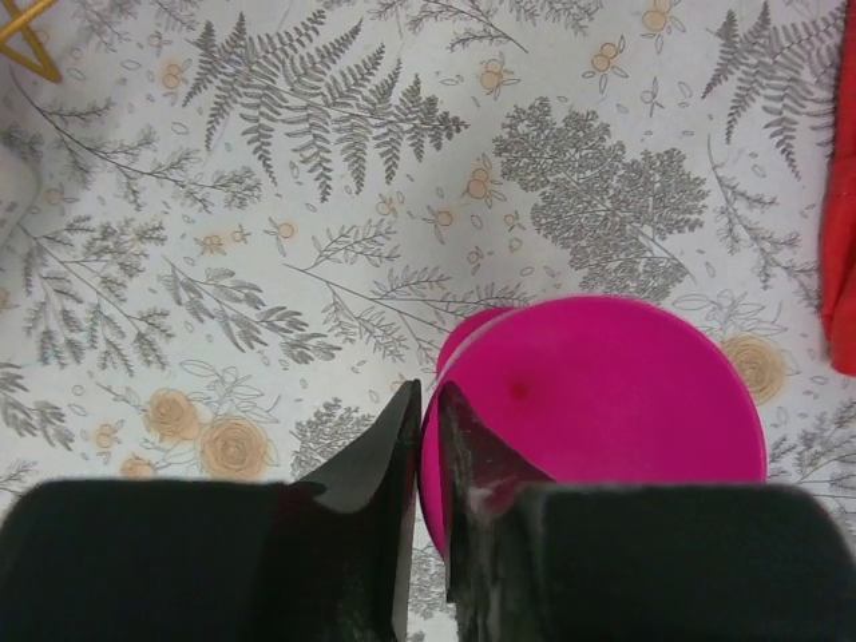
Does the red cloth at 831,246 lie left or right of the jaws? Should be right.
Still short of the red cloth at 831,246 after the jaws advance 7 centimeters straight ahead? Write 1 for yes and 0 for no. 1
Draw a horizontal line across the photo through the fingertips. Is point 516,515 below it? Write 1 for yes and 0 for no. 1.
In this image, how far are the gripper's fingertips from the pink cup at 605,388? I estimate 53 millimeters.
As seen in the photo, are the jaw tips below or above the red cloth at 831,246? In the photo, the jaw tips are below the red cloth at 831,246.
